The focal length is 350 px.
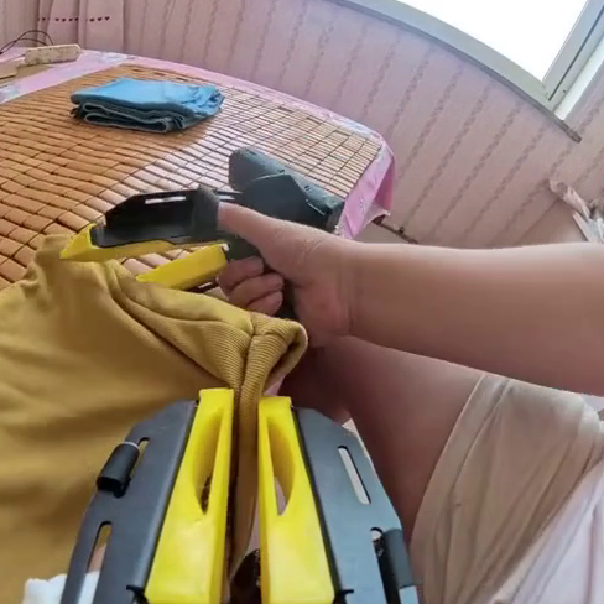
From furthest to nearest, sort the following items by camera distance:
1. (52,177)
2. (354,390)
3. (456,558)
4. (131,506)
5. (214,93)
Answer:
(214,93), (52,177), (354,390), (456,558), (131,506)

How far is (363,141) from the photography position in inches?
32.56

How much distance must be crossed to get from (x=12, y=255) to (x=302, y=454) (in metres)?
0.36

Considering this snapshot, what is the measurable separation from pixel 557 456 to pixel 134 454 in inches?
9.29

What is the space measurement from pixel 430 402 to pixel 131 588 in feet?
0.80

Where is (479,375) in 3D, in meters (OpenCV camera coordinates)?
(0.134, 0.048, 0.242)

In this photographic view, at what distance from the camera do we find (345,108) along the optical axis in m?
1.37

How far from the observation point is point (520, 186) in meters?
1.29

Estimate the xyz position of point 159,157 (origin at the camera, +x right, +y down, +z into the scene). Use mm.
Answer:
(-206, -229, 492)

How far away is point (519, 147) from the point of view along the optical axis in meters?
1.21

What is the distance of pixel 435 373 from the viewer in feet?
0.86

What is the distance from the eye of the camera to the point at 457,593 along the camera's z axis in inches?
6.36

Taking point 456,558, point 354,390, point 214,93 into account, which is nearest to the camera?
point 456,558

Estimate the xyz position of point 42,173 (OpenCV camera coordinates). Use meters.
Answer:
(-0.352, -0.206, 0.402)

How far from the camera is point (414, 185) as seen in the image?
145.4cm

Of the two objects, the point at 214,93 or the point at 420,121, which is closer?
the point at 214,93

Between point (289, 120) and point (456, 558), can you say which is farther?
point (289, 120)

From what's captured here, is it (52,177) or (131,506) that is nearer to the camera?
(131,506)

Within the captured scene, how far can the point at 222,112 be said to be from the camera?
2.318 feet

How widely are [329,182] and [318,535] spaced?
584 millimetres

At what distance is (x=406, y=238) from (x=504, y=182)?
503 millimetres

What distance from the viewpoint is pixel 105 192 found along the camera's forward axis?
398 millimetres

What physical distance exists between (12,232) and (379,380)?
0.41 meters
